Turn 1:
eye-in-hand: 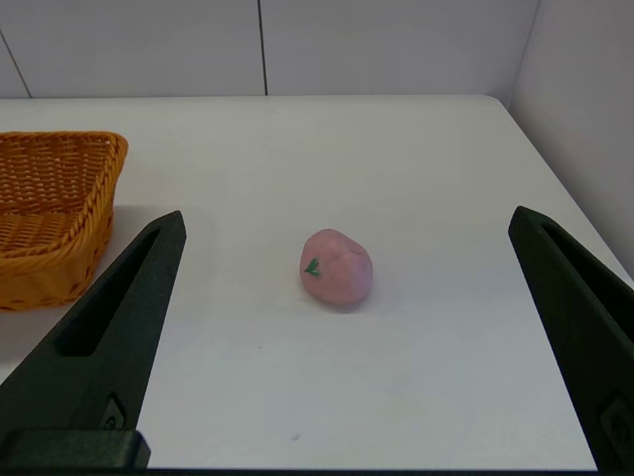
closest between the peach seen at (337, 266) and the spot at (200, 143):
peach seen at (337, 266)
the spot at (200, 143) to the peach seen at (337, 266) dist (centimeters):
32.3
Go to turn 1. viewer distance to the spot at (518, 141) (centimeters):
53.7
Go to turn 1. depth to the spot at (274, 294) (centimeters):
33.8
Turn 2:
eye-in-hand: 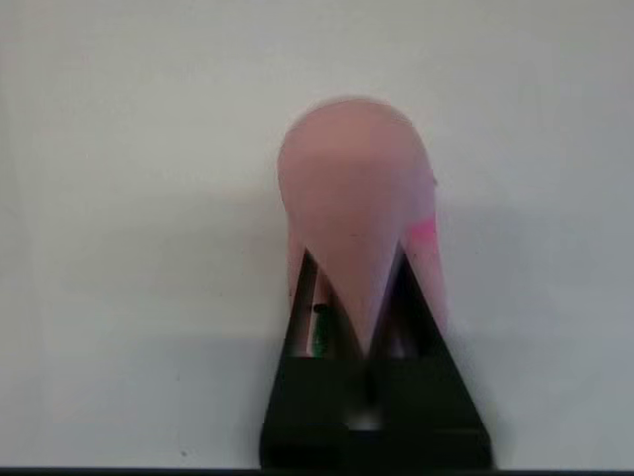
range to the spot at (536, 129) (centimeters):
15.0
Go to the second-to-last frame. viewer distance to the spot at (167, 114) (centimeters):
62.0
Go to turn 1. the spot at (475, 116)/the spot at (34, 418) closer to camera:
spot at (34, 418)
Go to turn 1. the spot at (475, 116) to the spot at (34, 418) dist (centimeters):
62.9
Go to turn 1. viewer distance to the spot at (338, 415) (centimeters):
25.9
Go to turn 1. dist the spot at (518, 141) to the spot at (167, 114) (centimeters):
48.2
